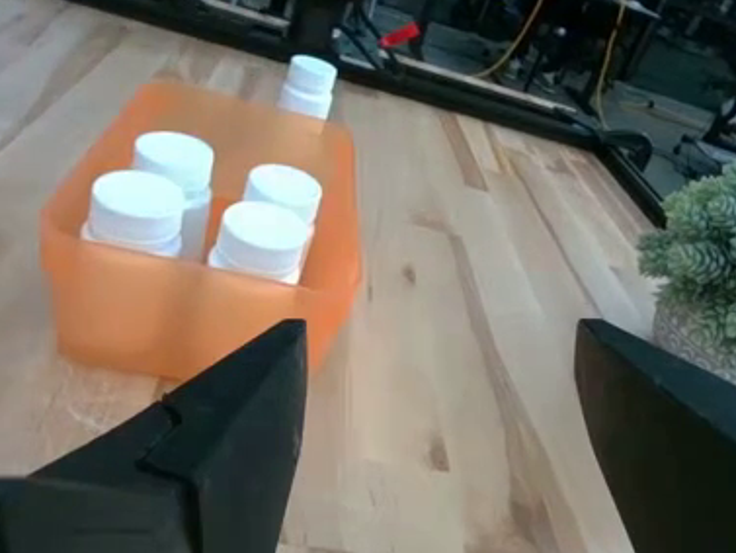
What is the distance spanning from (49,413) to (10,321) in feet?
0.19

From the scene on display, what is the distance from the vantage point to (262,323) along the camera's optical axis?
0.26m

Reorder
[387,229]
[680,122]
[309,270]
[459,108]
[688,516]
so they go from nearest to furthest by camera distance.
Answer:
1. [688,516]
2. [309,270]
3. [387,229]
4. [459,108]
5. [680,122]

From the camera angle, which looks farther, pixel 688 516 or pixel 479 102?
pixel 479 102

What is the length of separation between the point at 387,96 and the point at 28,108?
0.38 metres

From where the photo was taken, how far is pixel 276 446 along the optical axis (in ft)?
0.29

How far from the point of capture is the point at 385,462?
0.28 meters

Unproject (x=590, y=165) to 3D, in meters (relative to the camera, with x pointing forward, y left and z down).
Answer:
(0.724, -0.261, -0.130)

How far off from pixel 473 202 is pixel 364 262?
0.17m

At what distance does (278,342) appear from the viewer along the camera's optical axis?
0.10 metres

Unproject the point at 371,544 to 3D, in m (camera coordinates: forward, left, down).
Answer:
(0.249, -0.002, 0.103)

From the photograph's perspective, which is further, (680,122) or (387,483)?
(680,122)

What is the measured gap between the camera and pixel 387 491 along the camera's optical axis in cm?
27.1

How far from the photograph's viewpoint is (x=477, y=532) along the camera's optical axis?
267 millimetres

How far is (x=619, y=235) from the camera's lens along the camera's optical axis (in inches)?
22.63

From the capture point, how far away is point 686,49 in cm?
354.7

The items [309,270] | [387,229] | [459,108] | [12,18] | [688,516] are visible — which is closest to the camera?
[688,516]

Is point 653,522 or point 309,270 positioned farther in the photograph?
point 309,270

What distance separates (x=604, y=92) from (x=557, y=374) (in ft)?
12.11

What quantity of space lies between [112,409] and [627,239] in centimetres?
47.3

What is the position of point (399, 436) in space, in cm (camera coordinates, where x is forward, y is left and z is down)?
(29.8, -1.5, 7.4)

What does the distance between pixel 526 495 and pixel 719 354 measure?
6.11 inches

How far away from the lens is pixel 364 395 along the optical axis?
12.32 inches
